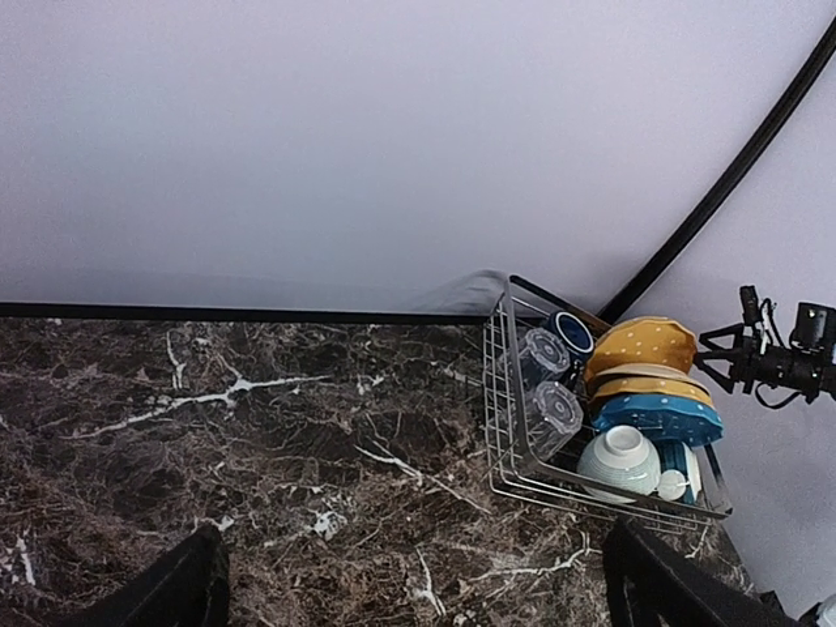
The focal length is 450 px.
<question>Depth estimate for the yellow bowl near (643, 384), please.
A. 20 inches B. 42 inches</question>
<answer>A. 20 inches</answer>
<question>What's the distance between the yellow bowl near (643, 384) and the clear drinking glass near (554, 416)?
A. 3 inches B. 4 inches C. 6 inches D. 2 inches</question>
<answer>C. 6 inches</answer>
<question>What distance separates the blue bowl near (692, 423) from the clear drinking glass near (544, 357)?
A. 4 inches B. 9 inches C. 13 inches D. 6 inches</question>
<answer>B. 9 inches</answer>
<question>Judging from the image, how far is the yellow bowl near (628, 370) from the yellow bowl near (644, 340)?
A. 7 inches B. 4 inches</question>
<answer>B. 4 inches</answer>
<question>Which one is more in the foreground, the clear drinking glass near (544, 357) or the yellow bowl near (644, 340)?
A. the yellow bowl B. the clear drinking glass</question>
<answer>B. the clear drinking glass</answer>
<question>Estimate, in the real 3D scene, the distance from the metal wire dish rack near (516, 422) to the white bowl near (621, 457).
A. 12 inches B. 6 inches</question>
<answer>B. 6 inches</answer>
